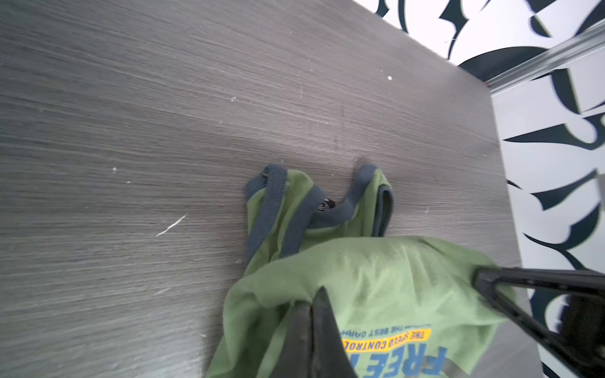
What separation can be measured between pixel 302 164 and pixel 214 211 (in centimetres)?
10.3

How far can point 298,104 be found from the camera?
9.94 inches

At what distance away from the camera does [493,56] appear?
511 mm

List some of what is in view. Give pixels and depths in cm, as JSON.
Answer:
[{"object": "grey-trimmed straps", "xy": [278, 209], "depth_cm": 18.9}]

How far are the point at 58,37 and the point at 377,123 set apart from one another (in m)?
0.334

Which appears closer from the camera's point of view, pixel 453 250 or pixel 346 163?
pixel 453 250

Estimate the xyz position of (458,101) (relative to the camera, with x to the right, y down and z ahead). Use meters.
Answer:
(0.347, -0.174, 0.476)

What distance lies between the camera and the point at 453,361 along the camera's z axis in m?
0.165

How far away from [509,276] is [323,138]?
20.2 centimetres

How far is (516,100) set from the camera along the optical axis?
1.854 feet

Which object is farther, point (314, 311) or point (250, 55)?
point (250, 55)

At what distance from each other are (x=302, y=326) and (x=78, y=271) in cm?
16.6

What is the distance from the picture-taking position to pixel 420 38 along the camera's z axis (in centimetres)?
45.6

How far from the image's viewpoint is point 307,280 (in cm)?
9.3

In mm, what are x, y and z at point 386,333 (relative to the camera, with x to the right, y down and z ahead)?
(51, 88, 132)

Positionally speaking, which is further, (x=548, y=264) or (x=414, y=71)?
(x=548, y=264)

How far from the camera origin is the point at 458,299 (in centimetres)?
15.3

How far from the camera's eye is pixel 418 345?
0.491 feet
